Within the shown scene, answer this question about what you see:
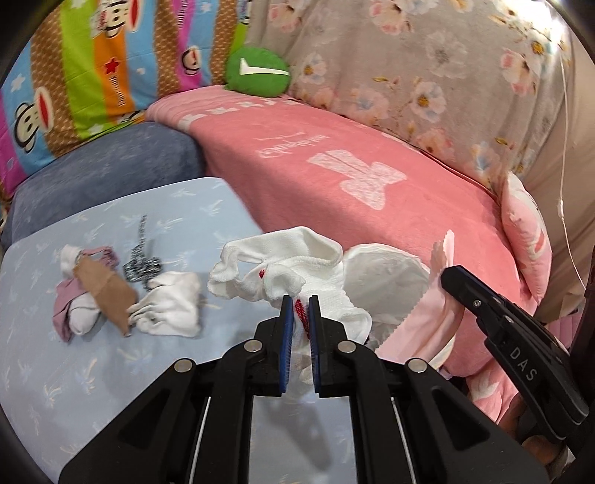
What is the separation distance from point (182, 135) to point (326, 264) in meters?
0.746

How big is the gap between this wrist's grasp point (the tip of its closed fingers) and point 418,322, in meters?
0.085

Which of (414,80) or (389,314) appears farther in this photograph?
(414,80)

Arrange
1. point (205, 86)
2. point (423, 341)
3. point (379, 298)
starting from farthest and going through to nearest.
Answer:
point (205, 86) → point (379, 298) → point (423, 341)

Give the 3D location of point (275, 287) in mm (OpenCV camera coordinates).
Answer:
(-15, 24, 122)

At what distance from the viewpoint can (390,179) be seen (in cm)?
56.5

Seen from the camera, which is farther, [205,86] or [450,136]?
[205,86]

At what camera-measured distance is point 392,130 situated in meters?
0.880

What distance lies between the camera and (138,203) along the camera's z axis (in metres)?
0.370

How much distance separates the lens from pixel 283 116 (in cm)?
75.7

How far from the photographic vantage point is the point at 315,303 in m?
0.105

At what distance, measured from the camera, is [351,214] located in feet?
1.444

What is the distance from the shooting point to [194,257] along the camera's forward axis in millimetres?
322

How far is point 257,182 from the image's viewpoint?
1.768 ft

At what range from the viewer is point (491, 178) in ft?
2.304

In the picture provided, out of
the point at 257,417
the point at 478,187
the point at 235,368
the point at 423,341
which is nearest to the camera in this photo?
the point at 235,368

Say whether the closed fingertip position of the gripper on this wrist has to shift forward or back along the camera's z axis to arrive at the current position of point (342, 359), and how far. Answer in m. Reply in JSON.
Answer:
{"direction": "back", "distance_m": 0.060}

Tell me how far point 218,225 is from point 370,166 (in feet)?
1.438

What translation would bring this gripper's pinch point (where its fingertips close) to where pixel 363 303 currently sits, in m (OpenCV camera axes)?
(0.142, 0.105, 0.378)

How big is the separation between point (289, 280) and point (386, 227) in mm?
348

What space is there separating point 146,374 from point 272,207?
448mm

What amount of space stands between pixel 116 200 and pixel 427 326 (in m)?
0.555

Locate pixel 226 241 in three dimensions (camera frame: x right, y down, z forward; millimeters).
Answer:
(-124, -3, 359)

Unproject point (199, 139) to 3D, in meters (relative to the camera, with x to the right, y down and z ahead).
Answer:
(-0.322, -0.327, 0.609)

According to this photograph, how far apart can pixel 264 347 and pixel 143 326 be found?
9.42 inches

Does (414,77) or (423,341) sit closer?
(423,341)

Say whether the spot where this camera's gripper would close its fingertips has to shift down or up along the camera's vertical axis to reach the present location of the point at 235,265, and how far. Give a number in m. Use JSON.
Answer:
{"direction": "up", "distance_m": 0.021}
